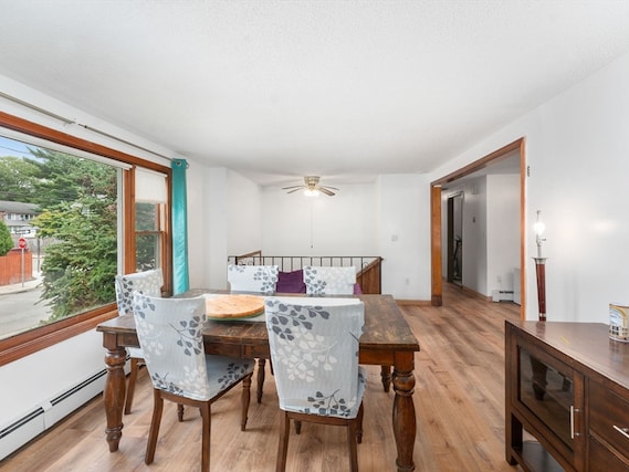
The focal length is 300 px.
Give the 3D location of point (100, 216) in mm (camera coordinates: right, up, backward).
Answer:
(-2005, 187, -2783)

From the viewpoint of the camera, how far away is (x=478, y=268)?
595 centimetres

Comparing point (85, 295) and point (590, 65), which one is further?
point (85, 295)

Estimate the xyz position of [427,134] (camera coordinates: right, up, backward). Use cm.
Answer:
(113, 102, -308)

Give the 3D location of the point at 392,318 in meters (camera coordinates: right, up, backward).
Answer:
(0.49, -0.52, -1.91)

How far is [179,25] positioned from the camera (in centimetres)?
137

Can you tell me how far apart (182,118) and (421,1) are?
202cm

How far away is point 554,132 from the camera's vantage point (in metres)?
2.27

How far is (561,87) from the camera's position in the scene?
82.6 inches

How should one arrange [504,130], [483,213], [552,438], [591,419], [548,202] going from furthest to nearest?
[483,213] > [504,130] > [548,202] > [552,438] > [591,419]

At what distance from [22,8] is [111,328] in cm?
159

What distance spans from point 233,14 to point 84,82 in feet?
4.16

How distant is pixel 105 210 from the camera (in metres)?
2.84

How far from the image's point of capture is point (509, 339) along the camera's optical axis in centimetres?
176

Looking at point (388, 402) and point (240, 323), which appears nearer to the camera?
point (240, 323)

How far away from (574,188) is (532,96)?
2.36 feet

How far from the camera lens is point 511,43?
1.56 metres

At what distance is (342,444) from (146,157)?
314 centimetres

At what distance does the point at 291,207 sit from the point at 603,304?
548 cm

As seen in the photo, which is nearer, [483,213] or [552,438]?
[552,438]

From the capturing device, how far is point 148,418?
2.14 m

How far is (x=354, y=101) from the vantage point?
2226mm

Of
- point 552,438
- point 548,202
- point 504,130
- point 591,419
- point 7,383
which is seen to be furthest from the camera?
point 504,130
